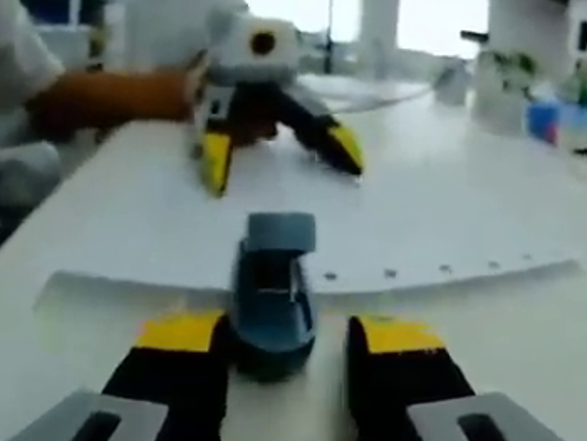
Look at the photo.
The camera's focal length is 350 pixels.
Input: hey which is further back, pixel x=418, y=99 or pixel x=138, y=269
Output: Pixel x=418, y=99
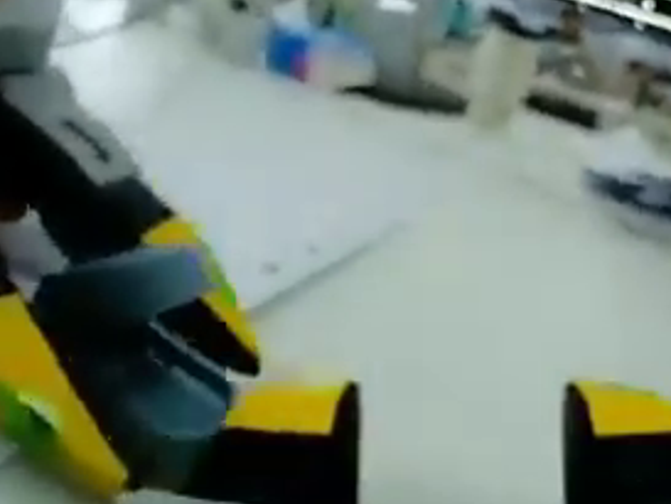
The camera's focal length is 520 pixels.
Input: hey which is further back, pixel x=662, y=60 or pixel x=298, y=40
Output: Pixel x=662, y=60
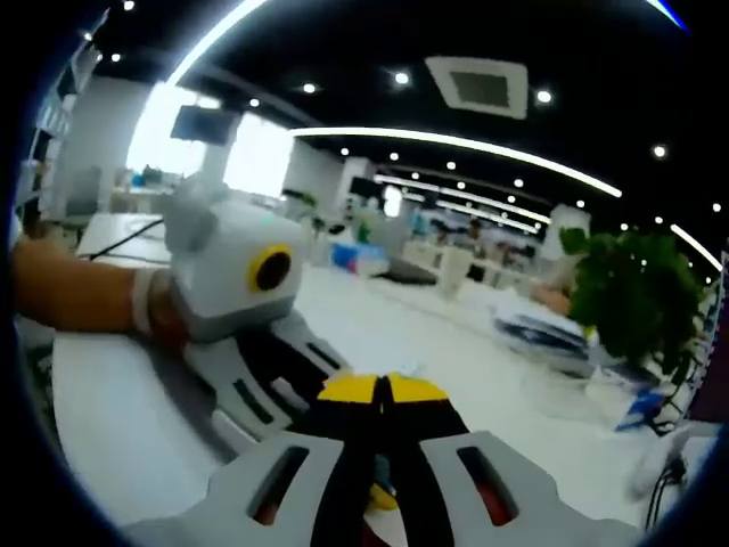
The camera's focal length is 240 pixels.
Input: hey which is further back, pixel x=326, y=291 or pixel x=461, y=364
Output: Pixel x=326, y=291
